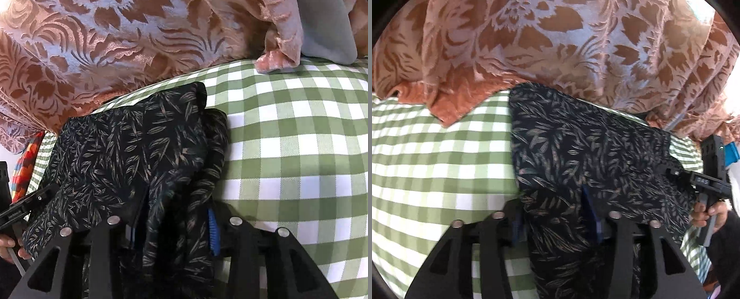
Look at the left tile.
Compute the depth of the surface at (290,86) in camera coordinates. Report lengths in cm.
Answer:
about 11.3 cm
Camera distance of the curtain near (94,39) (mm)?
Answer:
about 174 mm
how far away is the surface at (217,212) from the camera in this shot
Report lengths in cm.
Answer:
about 8.7 cm
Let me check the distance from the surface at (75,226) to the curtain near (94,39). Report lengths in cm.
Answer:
about 24.7 cm
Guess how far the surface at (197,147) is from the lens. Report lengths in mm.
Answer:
about 92 mm
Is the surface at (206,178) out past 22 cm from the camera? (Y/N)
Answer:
N
